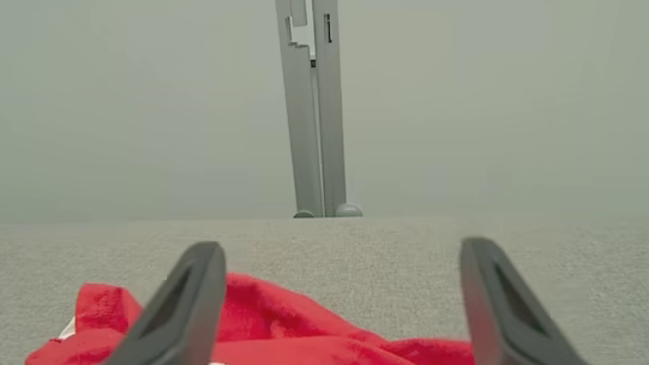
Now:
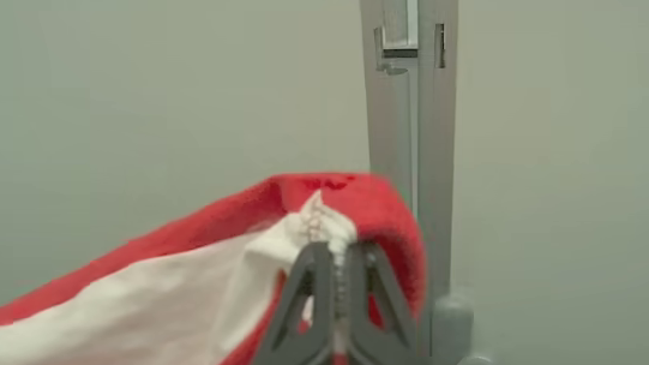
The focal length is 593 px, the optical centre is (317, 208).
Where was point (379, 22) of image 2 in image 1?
[288, 13]
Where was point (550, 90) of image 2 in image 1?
[393, 54]
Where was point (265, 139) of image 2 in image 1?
[215, 95]
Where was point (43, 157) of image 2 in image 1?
[43, 120]
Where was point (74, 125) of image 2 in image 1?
[70, 93]
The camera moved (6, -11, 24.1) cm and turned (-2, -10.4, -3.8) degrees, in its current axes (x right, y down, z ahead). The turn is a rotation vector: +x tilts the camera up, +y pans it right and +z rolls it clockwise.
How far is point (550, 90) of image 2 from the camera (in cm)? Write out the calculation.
Same point in image 1: (393, 54)
Lens distortion: small
Corrected for the turn = (393, 54) rotated by (2, 10.4, 3.8) degrees = (519, 34)
Shift in y = 34 - 90 = -56 px
Pixels from centre = 34 - 208 = -174 px
Depth = (focal length * move down - pixels from centre * move ahead) / shift = (593 * (-11) - (-174) * 24.1) / (-56) = (-6523 - (-4193.4)) / (-56) = -2329.6 / (-56) = 41.6 cm
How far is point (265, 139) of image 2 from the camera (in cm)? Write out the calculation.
Same point in image 1: (215, 95)
Lens distortion: small
Corrected for the turn = (215, 95) rotated by (2, 10.4, 3.8) degrees = (332, 72)
Shift in x = 332 - 265 = 67 px
Pixels from centre = 332 - 317 = 15 px
Depth = (focal length * move right - pixels from centre * move ahead) / shift = (593 * 6 - 15 * 24.1) / 67 = (3558 - 361.5) / 67 = 3196.5 / 67 = 47.7 cm
